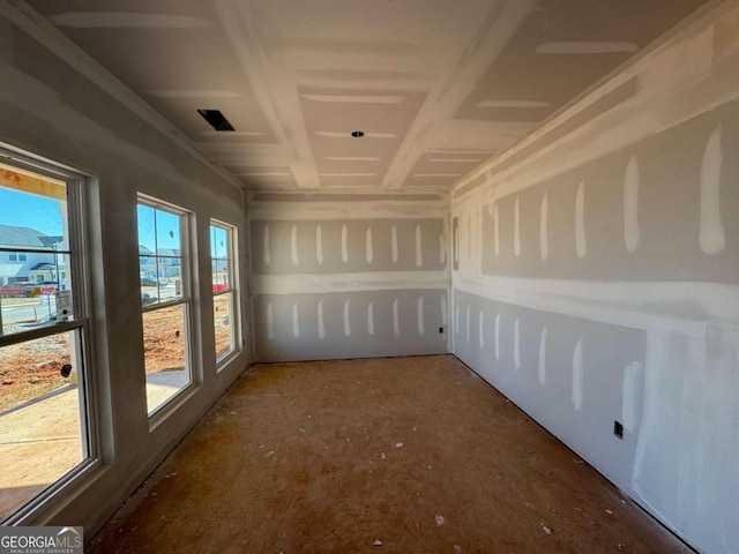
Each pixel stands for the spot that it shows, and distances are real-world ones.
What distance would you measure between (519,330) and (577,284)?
98cm

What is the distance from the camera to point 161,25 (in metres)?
1.50

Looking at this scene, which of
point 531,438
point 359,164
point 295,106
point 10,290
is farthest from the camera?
point 359,164

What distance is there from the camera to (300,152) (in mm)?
3260

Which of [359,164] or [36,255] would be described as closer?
[36,255]

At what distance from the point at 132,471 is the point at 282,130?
2716 millimetres

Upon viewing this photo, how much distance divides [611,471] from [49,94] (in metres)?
3.92

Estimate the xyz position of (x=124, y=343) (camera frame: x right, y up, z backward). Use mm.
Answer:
(-1593, -431, -2092)

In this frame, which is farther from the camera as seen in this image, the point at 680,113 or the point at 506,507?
the point at 506,507

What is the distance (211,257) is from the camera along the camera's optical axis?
11.6ft

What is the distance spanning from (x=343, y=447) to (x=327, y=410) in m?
0.71

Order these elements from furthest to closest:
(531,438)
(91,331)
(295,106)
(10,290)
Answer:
1. (531,438)
2. (295,106)
3. (91,331)
4. (10,290)

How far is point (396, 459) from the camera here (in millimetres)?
2480

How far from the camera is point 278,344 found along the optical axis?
16.2 feet

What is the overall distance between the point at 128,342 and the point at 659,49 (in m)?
3.59

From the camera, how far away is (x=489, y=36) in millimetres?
1588

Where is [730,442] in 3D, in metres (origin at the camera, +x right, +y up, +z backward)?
(1.67, -0.77, -1.49)

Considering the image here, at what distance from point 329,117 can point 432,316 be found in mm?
3550

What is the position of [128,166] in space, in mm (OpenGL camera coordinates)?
(-1605, 735, -2148)

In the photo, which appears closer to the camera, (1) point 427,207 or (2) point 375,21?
(2) point 375,21

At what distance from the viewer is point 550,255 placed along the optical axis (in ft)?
9.04

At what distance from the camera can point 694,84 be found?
5.23ft

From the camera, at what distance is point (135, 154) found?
2227 mm
